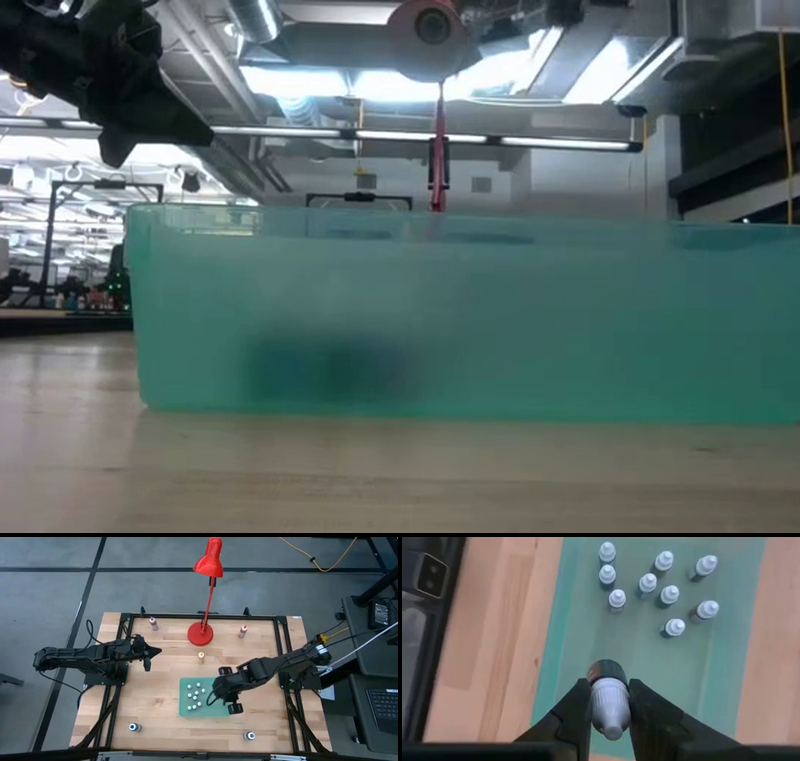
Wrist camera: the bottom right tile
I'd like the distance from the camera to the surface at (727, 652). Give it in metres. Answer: 0.308
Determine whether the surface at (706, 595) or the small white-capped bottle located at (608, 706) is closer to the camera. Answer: small white-capped bottle located at (608, 706)
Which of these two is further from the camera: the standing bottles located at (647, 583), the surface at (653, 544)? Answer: surface at (653, 544)
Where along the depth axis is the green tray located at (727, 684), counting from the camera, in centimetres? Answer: 30.6
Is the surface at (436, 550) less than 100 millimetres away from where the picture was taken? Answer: Nope
